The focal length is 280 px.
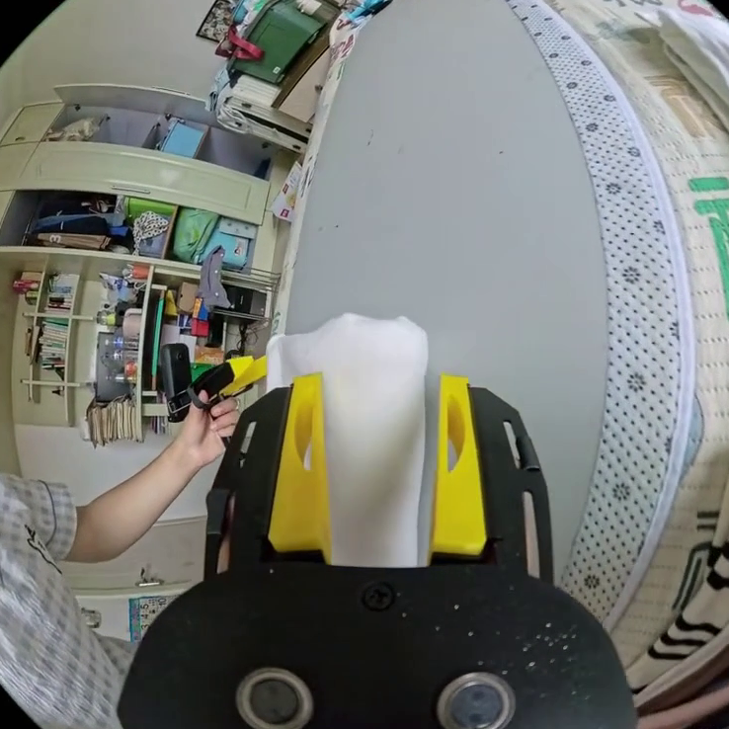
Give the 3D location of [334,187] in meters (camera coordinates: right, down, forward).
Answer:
(-0.046, -0.254, 0.358)

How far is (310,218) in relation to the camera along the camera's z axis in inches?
16.04

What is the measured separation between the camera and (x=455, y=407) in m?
0.097

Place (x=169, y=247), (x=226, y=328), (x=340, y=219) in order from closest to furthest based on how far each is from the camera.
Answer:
(x=340, y=219)
(x=169, y=247)
(x=226, y=328)

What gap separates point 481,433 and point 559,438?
8.0 centimetres

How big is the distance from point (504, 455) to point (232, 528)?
0.079 metres

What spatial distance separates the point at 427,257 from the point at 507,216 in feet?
0.239

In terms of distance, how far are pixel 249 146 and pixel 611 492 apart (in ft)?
8.178

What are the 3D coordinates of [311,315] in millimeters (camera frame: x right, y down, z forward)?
(-72, -66, 372)

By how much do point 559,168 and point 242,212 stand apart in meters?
1.921

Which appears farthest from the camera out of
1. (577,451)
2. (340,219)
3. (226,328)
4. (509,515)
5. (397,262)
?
(226,328)

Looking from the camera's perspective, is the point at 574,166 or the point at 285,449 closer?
the point at 285,449

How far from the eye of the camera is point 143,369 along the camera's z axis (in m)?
1.374

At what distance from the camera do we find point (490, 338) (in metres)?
0.166

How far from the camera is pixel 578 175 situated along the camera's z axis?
118mm

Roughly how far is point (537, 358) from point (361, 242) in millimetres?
225

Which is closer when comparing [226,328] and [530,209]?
[530,209]

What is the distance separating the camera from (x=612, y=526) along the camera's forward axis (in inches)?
3.55

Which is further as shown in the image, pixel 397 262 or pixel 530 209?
pixel 397 262

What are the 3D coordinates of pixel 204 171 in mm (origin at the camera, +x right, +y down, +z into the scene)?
(-1024, -1230, 1386)

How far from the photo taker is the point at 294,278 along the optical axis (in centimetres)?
43.3

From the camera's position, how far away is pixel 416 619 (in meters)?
0.037

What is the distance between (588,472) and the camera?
0.108m
